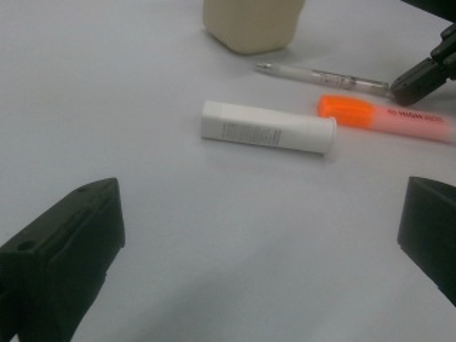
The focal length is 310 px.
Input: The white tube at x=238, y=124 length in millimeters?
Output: 86 mm
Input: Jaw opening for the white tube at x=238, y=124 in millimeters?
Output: 24 mm
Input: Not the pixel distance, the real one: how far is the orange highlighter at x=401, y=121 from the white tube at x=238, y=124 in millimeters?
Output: 138 mm
